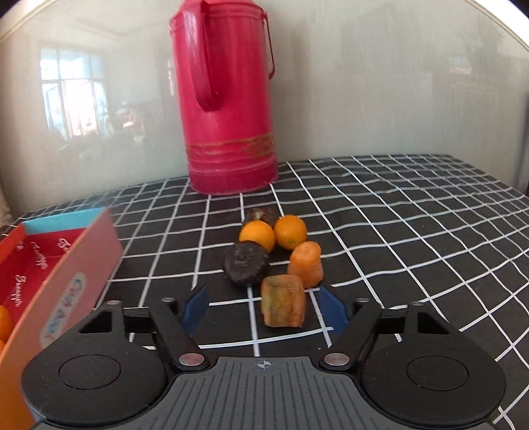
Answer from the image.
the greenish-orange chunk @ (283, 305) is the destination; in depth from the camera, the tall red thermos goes closer
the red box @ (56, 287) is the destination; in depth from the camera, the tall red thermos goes closer
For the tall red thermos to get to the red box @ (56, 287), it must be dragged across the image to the left.
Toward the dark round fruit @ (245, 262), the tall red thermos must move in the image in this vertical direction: down.
